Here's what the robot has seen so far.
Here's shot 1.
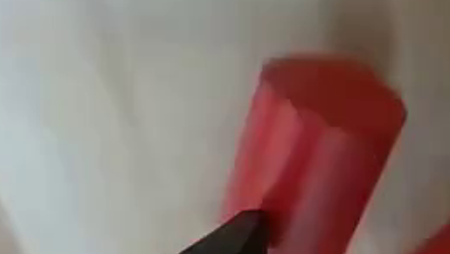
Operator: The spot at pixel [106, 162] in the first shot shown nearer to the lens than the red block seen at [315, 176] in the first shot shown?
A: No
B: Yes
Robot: A
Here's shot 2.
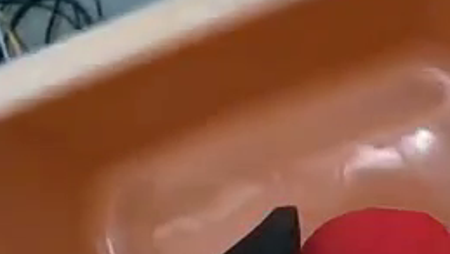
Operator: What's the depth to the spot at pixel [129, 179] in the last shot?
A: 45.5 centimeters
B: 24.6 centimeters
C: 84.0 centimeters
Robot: B
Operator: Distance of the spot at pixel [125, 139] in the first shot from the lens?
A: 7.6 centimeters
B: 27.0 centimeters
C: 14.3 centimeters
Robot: C
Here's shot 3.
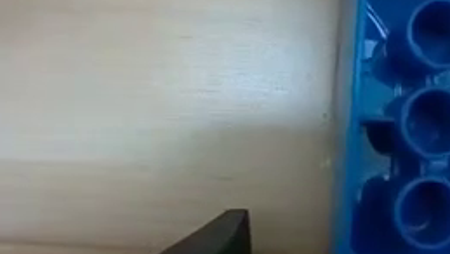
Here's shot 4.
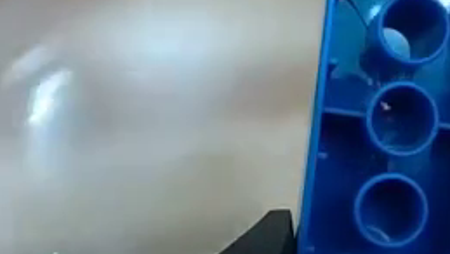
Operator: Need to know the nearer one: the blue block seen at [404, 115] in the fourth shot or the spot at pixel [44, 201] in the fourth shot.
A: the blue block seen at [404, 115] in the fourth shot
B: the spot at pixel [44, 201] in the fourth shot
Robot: A
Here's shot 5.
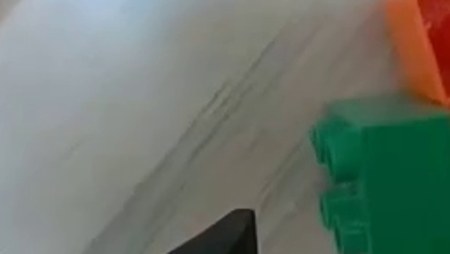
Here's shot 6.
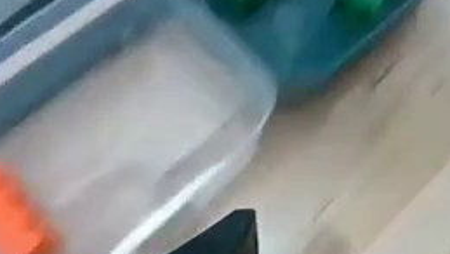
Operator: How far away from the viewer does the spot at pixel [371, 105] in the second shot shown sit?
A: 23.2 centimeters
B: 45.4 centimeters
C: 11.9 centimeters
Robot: A
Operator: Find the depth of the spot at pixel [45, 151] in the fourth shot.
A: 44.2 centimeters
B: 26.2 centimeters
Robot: B
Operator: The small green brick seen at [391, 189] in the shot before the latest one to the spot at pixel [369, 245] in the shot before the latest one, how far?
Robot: 1.3 centimeters
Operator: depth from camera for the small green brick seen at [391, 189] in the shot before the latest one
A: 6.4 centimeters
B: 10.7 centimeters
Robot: B
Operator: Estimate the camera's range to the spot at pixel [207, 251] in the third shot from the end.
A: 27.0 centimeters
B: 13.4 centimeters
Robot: A
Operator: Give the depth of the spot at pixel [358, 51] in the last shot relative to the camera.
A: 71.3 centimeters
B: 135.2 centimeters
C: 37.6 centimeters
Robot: C
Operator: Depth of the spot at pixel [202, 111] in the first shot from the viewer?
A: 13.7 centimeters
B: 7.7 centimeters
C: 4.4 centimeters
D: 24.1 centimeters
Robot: A
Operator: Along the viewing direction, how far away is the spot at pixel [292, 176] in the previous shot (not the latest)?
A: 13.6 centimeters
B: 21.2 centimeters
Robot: A
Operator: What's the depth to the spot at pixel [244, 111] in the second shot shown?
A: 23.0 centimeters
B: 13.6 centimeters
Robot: A
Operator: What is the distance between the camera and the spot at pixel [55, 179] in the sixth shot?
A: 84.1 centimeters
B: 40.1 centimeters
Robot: B
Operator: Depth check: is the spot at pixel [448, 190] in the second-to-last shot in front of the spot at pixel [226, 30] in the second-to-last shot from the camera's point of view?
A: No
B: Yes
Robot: B
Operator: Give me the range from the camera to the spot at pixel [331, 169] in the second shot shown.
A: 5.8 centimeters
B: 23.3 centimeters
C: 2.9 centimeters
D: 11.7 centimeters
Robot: B
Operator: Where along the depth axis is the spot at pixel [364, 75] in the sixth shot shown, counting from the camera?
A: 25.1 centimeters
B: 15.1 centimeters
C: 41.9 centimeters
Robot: C
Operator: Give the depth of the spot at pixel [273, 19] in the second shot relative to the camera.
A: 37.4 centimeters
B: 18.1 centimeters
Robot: B
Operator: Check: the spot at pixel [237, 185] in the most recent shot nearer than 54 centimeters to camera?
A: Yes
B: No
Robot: A
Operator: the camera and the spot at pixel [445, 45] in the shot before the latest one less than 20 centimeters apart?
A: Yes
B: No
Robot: A
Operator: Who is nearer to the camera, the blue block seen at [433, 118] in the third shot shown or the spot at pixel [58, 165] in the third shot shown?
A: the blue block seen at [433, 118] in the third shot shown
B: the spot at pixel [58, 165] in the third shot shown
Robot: A
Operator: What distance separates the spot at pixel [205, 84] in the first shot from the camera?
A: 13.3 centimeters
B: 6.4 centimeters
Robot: A
